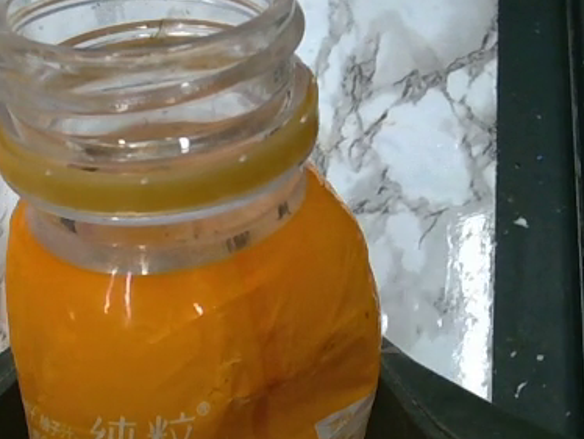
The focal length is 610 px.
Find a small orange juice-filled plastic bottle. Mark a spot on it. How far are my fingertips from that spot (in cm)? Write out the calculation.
Where the fingertips would meet: pixel (209, 328), depth ≈ 14.9 cm
Small orange juice-filled plastic bottle: pixel (191, 297), depth ≈ 7.0 cm
Ahead = object depth - fingertip depth = 7.0 - 14.9 = -7.9 cm
Right of the fingertips ≈ 0.1 cm
Down from the fingertips ≈ -1.3 cm
Total distance = √(ahead² + right² + down²) = √((-7.9)² + 0.1² + (-1.3)²) = 8.0 cm
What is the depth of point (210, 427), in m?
0.073
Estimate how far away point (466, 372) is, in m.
0.229
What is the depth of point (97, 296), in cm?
7.1
